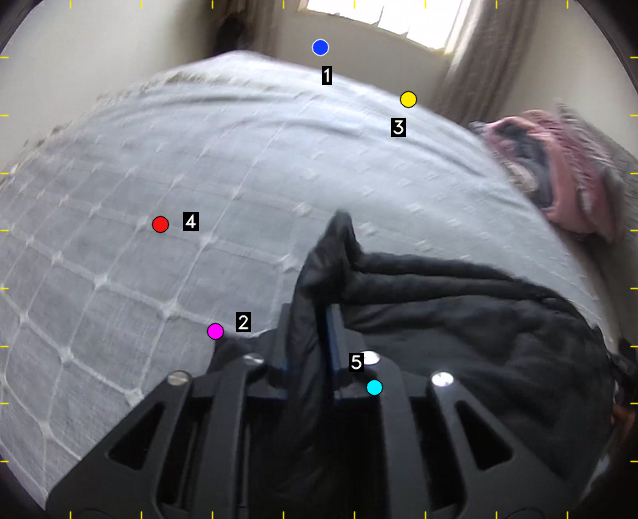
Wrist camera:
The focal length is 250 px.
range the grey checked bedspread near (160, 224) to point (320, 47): 218 centimeters
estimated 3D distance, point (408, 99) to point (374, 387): 233 centimeters
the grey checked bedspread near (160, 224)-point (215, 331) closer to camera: point (215, 331)
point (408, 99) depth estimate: 170 centimeters
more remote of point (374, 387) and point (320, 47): point (320, 47)
